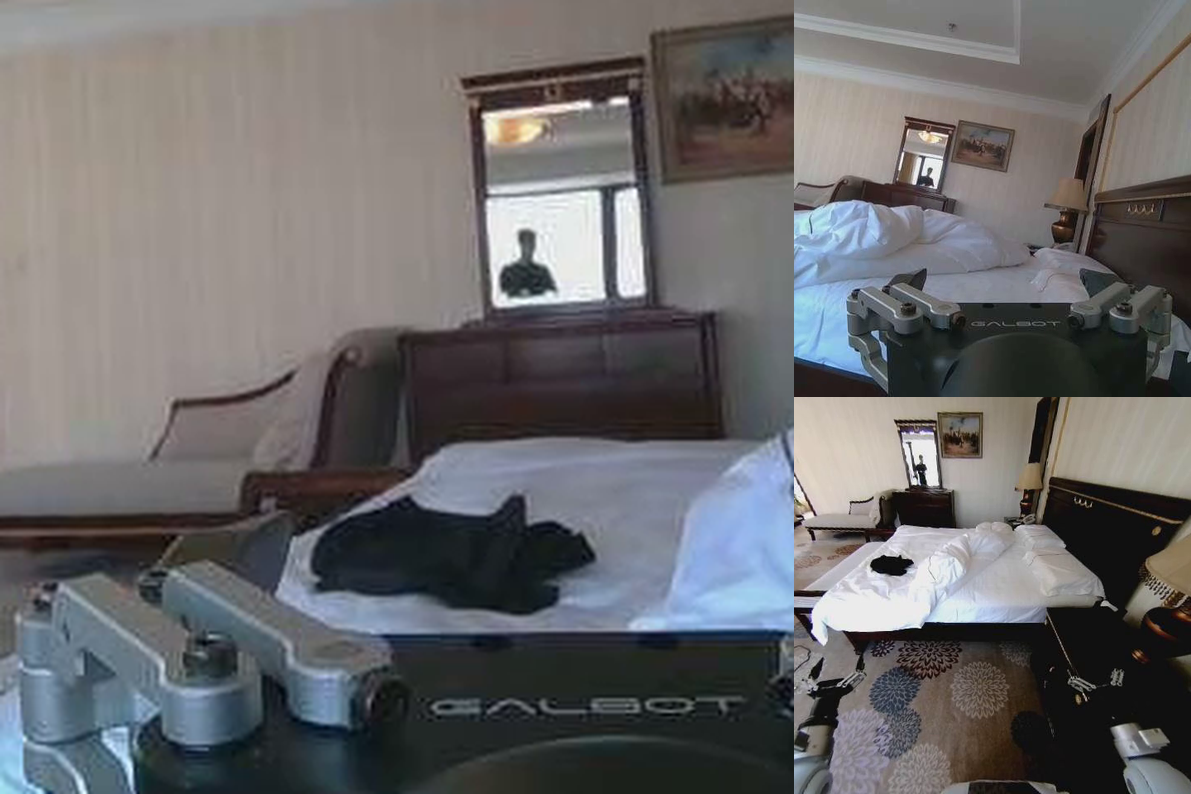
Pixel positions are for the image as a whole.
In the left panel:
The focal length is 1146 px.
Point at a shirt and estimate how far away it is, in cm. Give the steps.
Pixel: (450, 552)
Opposite edges: (311, 554), (595, 554)
Span in the image = 595 - 311 = 284 px
Actual span: about 34.9 cm
Distance from the camera = focal length * actual span / span in the image = 1146 * 34.9 / 284 = 140.8 cm
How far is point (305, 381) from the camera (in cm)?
437.0
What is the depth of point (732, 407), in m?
4.399
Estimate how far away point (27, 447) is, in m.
5.068
